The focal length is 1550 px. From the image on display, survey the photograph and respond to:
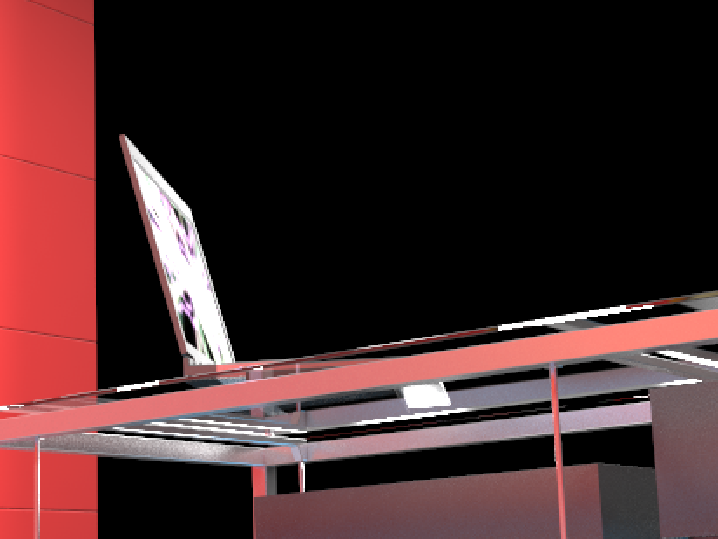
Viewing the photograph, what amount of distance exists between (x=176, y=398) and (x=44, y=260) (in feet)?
9.72

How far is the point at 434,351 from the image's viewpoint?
59.0 inches

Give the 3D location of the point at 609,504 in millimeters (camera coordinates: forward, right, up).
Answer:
(1498, 243, -229)

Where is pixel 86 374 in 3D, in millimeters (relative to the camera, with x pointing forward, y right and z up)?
(4553, -803, -308)

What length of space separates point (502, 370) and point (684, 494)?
8.3 inches

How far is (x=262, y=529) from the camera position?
1.73 meters

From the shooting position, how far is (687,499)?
1432 millimetres

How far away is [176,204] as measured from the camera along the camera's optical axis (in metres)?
1.96

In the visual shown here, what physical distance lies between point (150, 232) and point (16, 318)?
9.08 feet

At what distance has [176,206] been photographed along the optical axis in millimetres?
1961

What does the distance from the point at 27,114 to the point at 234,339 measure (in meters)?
0.93

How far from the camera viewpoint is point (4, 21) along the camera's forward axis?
4.52 m

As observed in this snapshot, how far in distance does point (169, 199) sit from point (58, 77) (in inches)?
113

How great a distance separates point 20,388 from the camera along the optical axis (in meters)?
4.34

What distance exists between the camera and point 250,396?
1.56m

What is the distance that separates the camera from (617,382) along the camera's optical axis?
69.8 inches

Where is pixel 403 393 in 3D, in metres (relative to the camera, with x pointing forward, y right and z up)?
(1.78, 0.05, -0.14)
